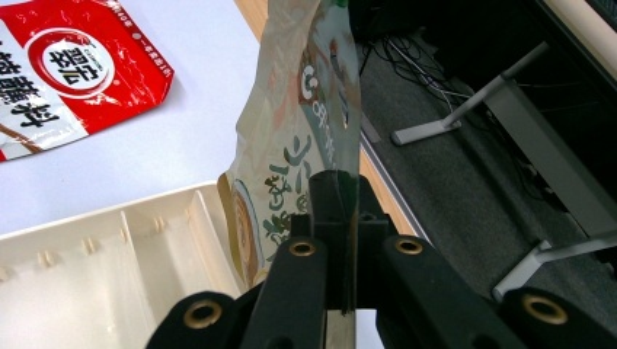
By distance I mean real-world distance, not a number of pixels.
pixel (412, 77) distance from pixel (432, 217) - 0.8 m
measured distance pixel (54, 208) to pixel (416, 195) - 1.3 m
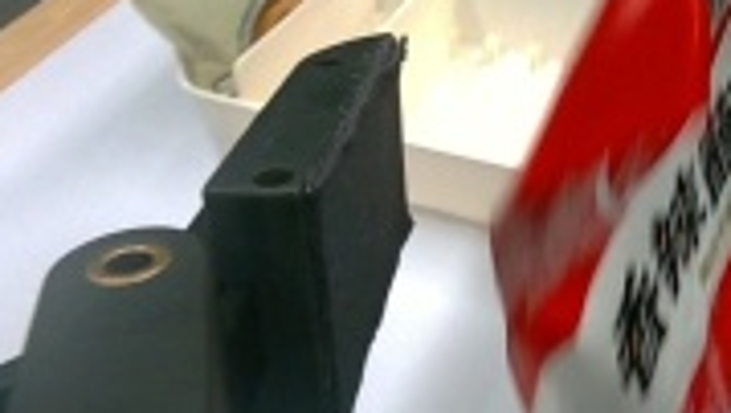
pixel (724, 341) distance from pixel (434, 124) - 0.3 m
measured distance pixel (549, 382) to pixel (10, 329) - 0.3 m
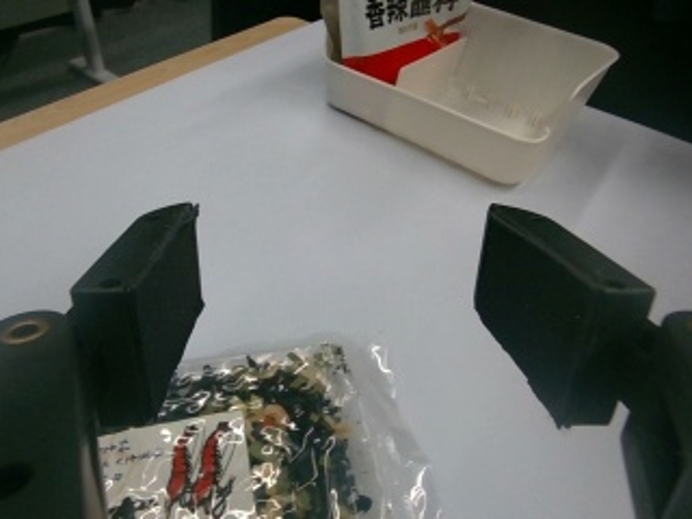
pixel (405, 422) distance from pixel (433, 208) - 0.2 m
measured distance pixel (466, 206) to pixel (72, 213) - 0.3 m
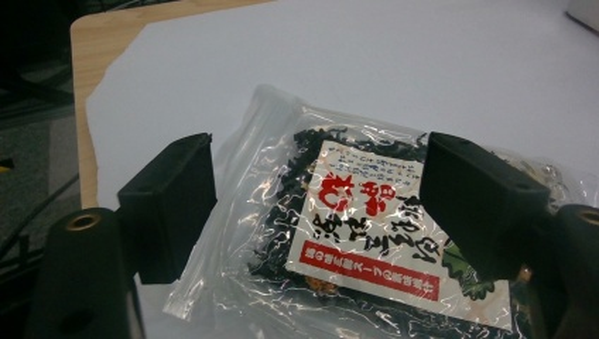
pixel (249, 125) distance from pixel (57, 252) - 0.2 m
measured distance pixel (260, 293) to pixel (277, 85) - 0.2 m
